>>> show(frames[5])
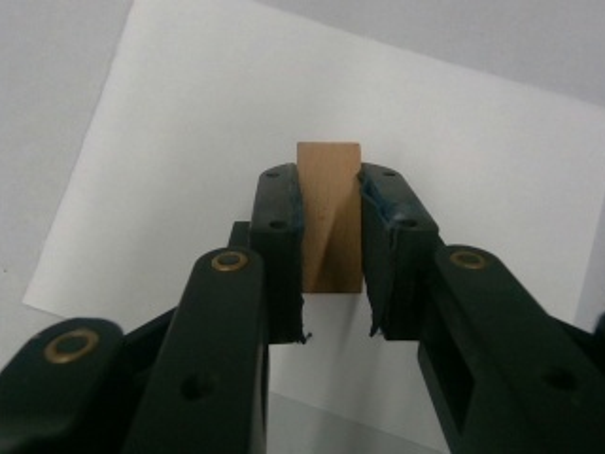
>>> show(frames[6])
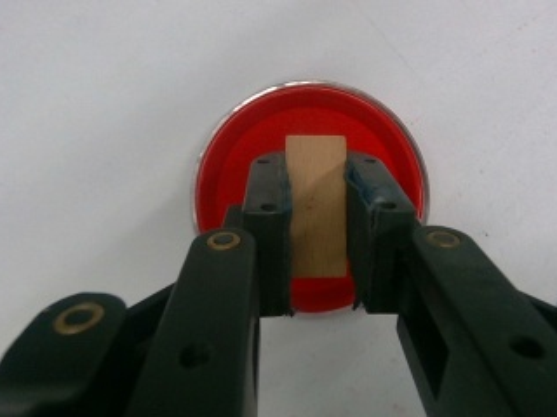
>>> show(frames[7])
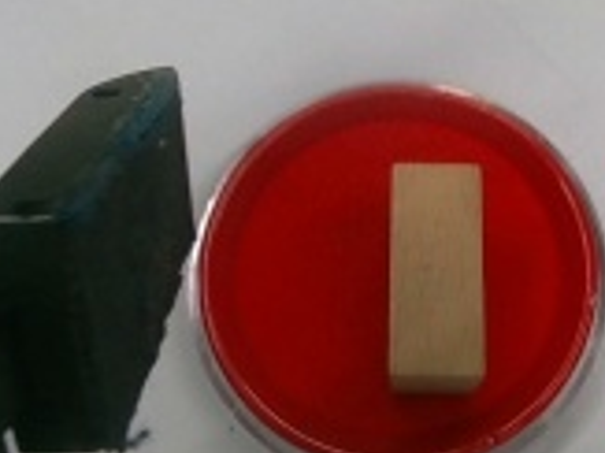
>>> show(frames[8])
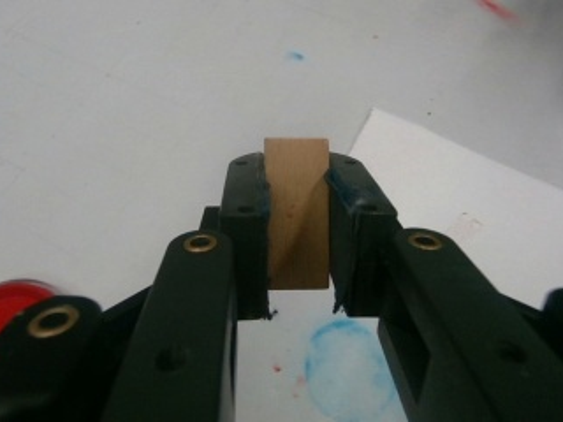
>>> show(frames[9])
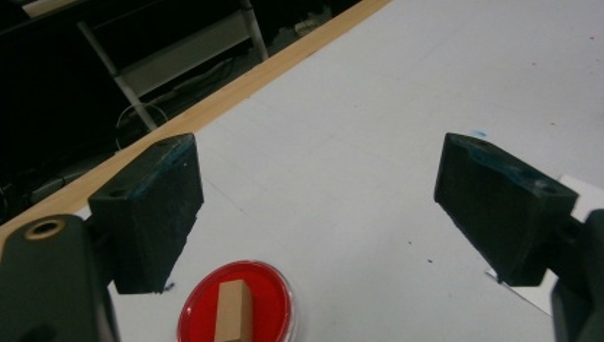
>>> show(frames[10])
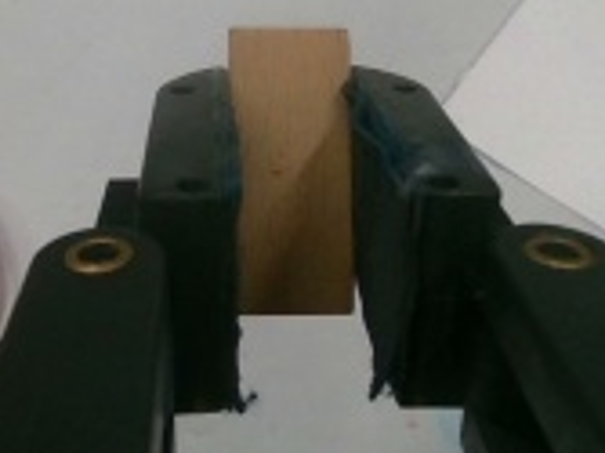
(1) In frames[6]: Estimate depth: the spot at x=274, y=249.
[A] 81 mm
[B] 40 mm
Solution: A
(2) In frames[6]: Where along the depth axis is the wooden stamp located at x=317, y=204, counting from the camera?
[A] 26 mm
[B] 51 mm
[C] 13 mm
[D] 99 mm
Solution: D
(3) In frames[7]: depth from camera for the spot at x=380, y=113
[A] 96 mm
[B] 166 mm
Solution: B
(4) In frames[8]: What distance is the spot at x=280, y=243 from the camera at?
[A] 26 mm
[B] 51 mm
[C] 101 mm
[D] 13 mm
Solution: C
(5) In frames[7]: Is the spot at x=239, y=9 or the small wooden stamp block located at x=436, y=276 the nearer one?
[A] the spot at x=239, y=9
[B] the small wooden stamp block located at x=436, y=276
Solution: B
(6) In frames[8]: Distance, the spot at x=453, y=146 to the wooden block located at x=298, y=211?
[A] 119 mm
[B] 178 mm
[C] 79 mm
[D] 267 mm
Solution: B
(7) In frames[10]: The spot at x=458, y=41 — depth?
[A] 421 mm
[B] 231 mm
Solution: B
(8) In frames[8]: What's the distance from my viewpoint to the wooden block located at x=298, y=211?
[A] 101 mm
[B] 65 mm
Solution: A
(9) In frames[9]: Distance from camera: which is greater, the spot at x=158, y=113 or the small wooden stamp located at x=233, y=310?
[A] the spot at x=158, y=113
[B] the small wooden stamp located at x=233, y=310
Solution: A
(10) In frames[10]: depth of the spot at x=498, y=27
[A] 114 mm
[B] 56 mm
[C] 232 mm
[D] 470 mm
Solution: C
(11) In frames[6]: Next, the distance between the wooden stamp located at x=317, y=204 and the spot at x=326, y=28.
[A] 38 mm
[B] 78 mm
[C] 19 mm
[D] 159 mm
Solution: B
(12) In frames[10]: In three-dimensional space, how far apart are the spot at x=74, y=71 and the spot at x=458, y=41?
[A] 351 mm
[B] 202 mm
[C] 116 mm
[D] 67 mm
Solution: C
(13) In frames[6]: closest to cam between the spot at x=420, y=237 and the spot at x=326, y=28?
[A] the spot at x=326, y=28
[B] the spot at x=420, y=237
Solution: B
